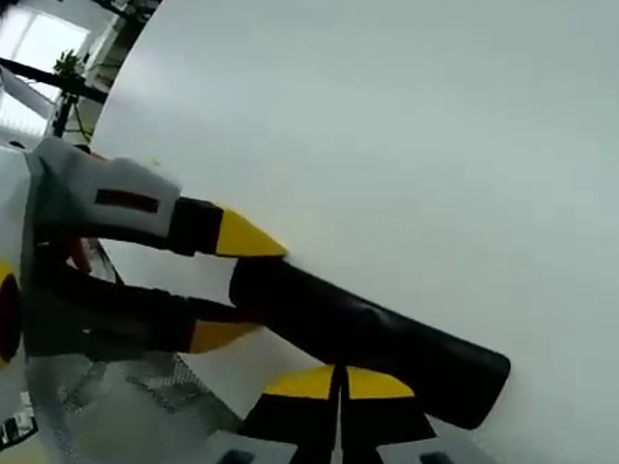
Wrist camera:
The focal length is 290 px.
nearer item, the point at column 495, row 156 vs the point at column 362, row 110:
The point at column 495, row 156
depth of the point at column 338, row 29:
16 cm
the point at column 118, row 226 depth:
10 cm
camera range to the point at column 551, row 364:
8 cm
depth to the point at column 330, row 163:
16 cm
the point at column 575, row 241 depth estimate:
8 cm
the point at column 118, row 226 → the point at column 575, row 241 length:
19 cm
